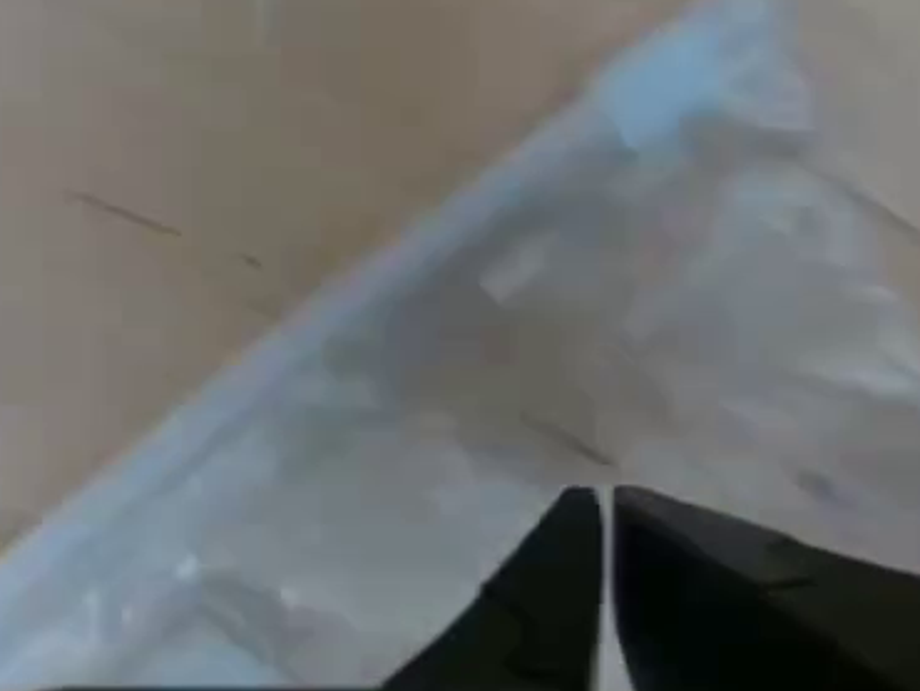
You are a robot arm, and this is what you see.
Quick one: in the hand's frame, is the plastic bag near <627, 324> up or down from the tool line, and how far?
up by 2.4cm
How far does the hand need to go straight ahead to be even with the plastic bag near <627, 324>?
1.0cm
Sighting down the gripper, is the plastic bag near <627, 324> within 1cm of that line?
no
